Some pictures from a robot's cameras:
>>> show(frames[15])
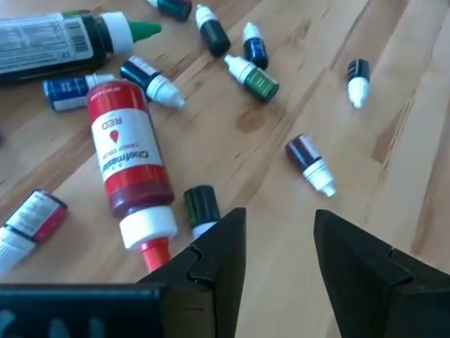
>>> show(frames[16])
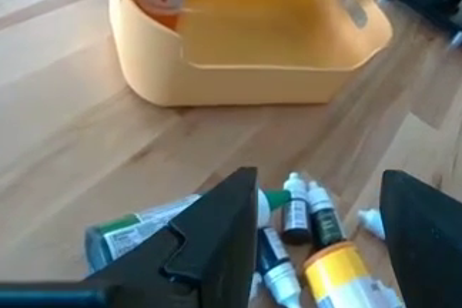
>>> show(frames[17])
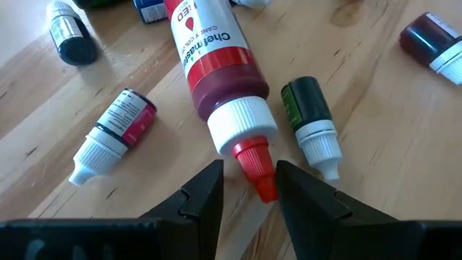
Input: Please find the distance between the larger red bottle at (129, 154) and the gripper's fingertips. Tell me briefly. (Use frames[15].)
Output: Around 0.102 metres, I'd say.
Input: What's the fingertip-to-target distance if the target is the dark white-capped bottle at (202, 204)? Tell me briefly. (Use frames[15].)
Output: About 0.086 metres from the dark white-capped bottle at (202, 204).
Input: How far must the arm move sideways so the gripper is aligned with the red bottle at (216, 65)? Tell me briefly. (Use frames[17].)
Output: 0.017 metres left, approximately.
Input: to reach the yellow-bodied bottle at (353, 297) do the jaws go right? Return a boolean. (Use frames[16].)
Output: True
